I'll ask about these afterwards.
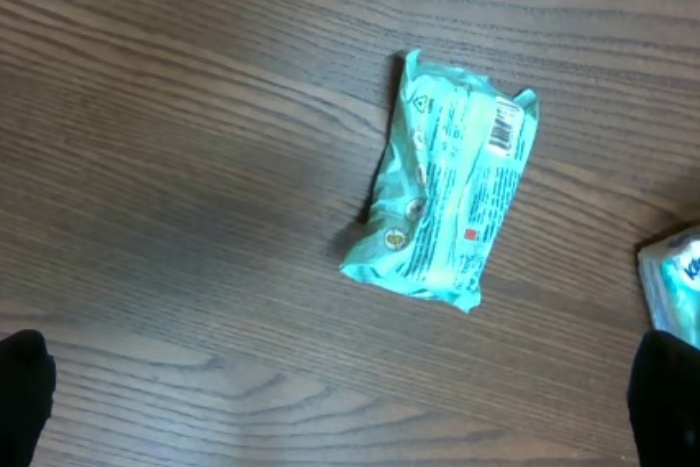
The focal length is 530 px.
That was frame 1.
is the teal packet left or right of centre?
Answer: right
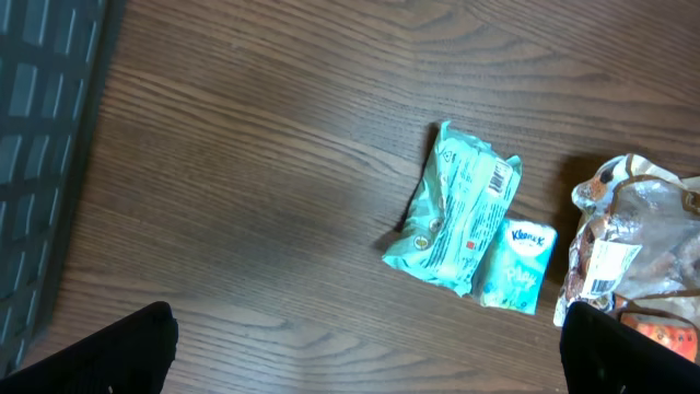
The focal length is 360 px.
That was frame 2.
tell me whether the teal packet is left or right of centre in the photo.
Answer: right
